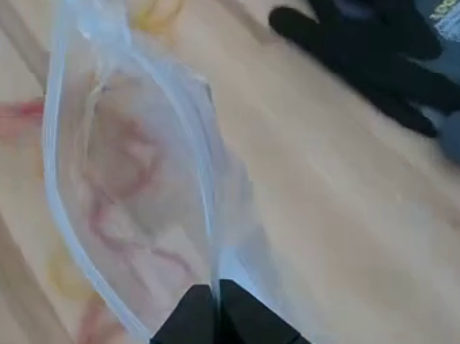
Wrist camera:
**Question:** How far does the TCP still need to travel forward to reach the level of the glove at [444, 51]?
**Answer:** The glove at [444, 51]: 185 mm.

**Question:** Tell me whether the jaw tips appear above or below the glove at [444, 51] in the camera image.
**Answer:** In the camera image, the jaw tips are below the glove at [444, 51].

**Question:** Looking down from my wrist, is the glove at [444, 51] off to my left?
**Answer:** no

